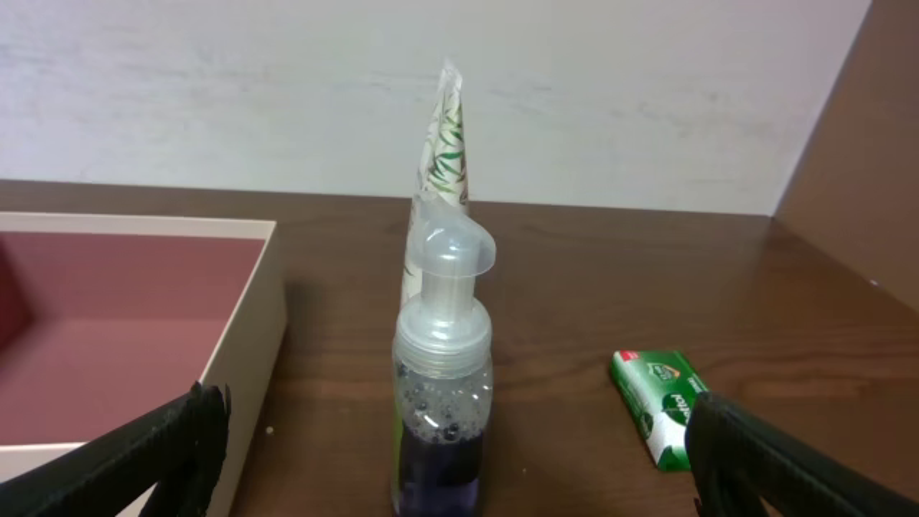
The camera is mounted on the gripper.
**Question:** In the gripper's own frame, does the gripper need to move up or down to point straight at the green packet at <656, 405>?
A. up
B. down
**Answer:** B.

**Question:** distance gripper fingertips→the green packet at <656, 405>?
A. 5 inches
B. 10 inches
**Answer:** B.

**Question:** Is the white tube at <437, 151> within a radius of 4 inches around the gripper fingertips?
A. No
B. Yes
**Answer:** A.

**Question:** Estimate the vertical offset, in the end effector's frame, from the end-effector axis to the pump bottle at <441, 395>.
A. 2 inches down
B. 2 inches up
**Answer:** A.

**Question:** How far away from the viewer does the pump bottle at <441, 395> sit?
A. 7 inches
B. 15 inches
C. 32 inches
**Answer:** A.

